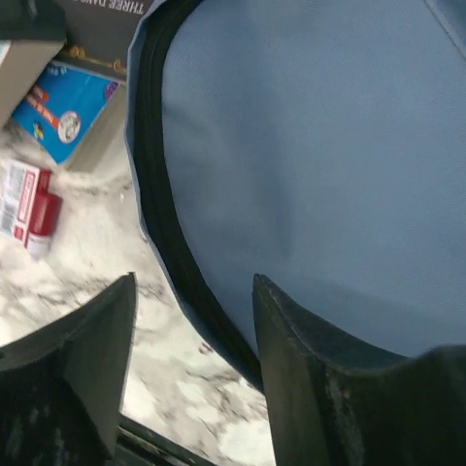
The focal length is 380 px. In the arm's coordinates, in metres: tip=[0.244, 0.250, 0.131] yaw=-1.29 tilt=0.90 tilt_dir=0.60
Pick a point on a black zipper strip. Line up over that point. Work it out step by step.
Black zipper strip: pixel (168, 18)
Spot straight below the gripper: (234, 270)
Offset right in the image ≈ -0.020 m
Offset up in the image ≈ 0.118 m
Image right, in the arm's axes = (cos(yaw), sin(yaw)) = (cos(-1.29), sin(-1.29)) = (0.277, -0.961)
Image up, in the arm's axes = (-sin(yaw), cos(yaw)) = (0.961, 0.277)
Move = offset right × image right + offset up × image up = -0.020 × (0.277, -0.961) + 0.118 × (0.961, 0.277) = (0.108, 0.052) m
Target = tip + move = (0.244, 0.250) + (0.108, 0.052) = (0.352, 0.302) m
Length of the move = √(0.108² + 0.052²) = 0.120 m
Lined up before the move (within 0.02 m)? 0.120 ≥ 0.02, so no
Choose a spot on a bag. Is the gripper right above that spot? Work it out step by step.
Bag: pixel (323, 145)
Spot straight below the gripper: (234, 270)
Offset right in the image ≈ 0.043 m
Offset up in the image ≈ 0.063 m
Image right, in the arm's axes = (cos(yaw), sin(yaw)) = (cos(-1.29), sin(-1.29)) = (0.277, -0.961)
Image up, in the arm's axes = (-sin(yaw), cos(yaw)) = (0.961, 0.277)
Move = offset right × image right + offset up × image up = 0.043 × (0.277, -0.961) + 0.063 × (0.961, 0.277) = (0.072, -0.024) m
Target = tip + move = (0.244, 0.250) + (0.072, -0.024) = (0.316, 0.226) m
Length of the move = √(0.072² + (-0.024)²) = 0.076 m
Lined up (within 0.02 m)? 0.076 ≥ 0.02, so no
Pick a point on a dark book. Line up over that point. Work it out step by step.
Dark book: pixel (101, 24)
Spot straight below the gripper: (234, 270)
Offset right in the image ≈ -0.100 m
Offset up in the image ≈ 0.160 m
Image right, in the arm's axes = (cos(yaw), sin(yaw)) = (cos(-1.29), sin(-1.29)) = (0.277, -0.961)
Image up, in the arm's axes = (-sin(yaw), cos(yaw)) = (0.961, 0.277)
Move = offset right × image right + offset up × image up = -0.100 × (0.277, -0.961) + 0.160 × (0.961, 0.277) = (0.126, 0.140) m
Target = tip + move = (0.244, 0.250) + (0.126, 0.140) = (0.370, 0.390) m
Length of the move = √(0.126² + 0.140²) = 0.188 m
Lined up before the move (within 0.02 m)? 0.188 ≥ 0.02, so no
